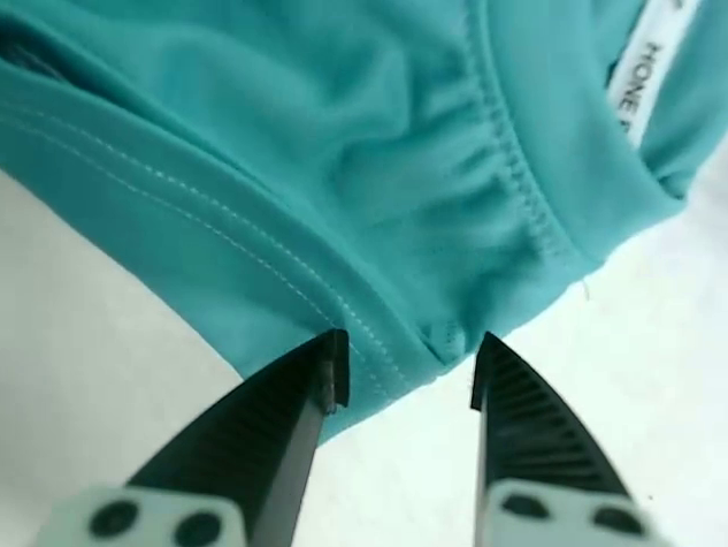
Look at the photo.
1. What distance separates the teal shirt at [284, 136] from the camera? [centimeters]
11.7
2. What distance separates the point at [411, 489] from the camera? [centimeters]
15.7
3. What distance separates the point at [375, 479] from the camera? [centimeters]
15.6
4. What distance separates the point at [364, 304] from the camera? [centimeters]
12.8
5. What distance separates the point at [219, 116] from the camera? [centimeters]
11.7
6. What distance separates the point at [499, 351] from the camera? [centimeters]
11.7
